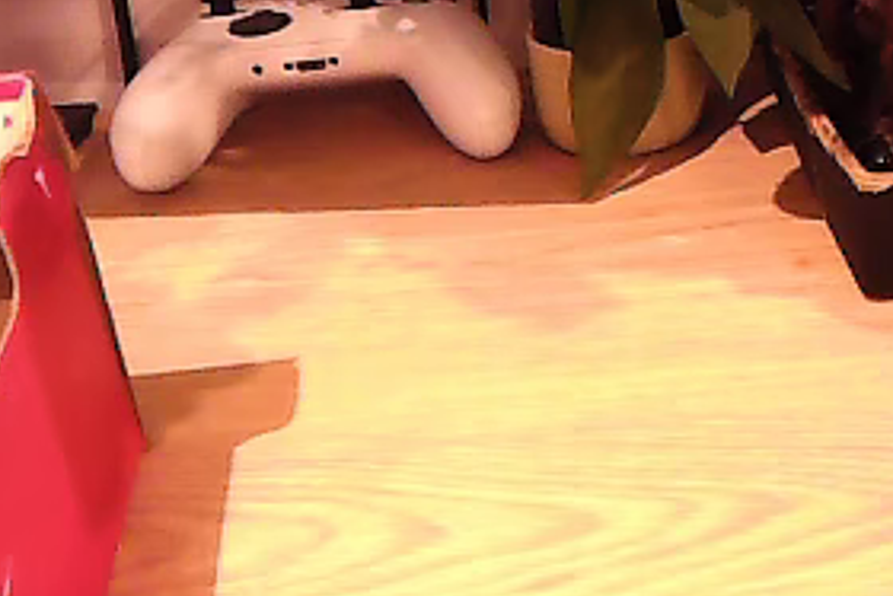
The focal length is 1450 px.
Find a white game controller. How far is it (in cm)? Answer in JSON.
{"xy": [377, 33], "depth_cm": 56.2}
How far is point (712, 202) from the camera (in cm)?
51.1
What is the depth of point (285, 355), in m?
0.453
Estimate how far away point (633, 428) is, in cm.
40.0
